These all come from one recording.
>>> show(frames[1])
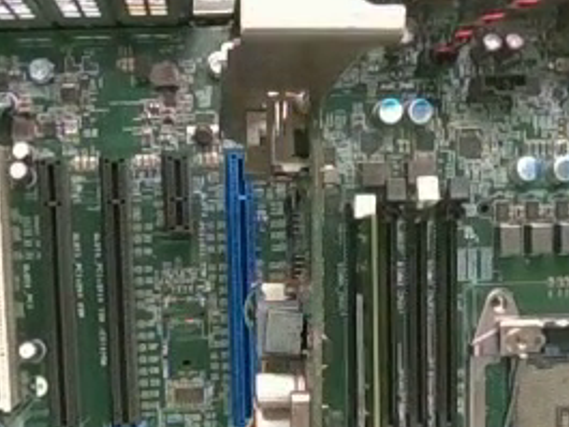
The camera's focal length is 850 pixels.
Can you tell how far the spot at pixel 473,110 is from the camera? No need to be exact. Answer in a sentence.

From the lens, the spot at pixel 473,110 is about 29 centimetres away.

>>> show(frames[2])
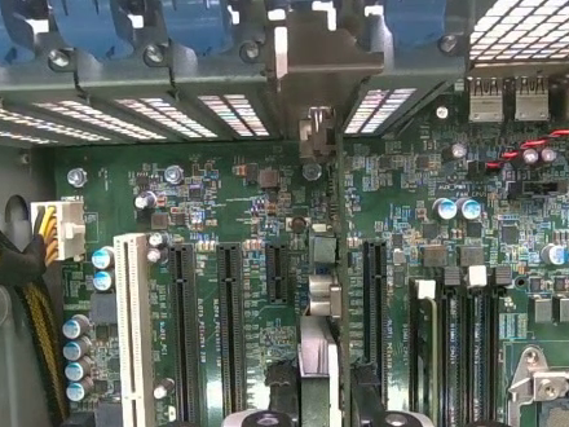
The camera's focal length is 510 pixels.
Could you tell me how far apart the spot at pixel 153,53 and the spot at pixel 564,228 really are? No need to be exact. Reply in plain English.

Straight-line distance, the spot at pixel 153,53 to the spot at pixel 564,228: 18 centimetres.

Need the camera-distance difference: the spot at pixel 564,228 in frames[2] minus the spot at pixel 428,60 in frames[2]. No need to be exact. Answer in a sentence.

The distance from the camera to the spot at pixel 564,228 in frames[2] exceeds that to the spot at pixel 428,60 in frames[2] by 10 centimetres.

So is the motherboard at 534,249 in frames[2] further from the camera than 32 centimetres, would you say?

No.

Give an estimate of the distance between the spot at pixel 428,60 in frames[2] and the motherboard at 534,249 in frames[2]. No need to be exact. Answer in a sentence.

The segment joining the spot at pixel 428,60 in frames[2] and the motherboard at 534,249 in frames[2] has a length of 14 centimetres.

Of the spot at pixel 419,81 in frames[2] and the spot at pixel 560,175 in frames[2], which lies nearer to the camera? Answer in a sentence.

In the depth comparison of the spot at pixel 419,81 in frames[2] and the spot at pixel 560,175 in frames[2], the closer one is the spot at pixel 419,81 in frames[2].

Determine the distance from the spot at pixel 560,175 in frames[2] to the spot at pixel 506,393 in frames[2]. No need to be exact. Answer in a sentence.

The 3D distance between the spot at pixel 560,175 in frames[2] and the spot at pixel 506,393 in frames[2] comes to 10 centimetres.

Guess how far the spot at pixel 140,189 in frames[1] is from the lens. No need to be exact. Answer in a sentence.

The camera is separated from the spot at pixel 140,189 in frames[1] by 28 centimetres.

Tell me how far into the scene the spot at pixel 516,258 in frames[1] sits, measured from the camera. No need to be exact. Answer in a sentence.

The z-distance from the camera to the spot at pixel 516,258 in frames[1] is 29 centimetres.

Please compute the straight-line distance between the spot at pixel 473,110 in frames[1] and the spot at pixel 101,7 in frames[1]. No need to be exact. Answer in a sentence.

The spot at pixel 473,110 in frames[1] and the spot at pixel 101,7 in frames[1] are 13 centimetres apart.

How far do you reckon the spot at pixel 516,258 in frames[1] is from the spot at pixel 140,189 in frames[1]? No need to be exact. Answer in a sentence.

The distance from the spot at pixel 516,258 in frames[1] to the spot at pixel 140,189 in frames[1] is 13 centimetres.

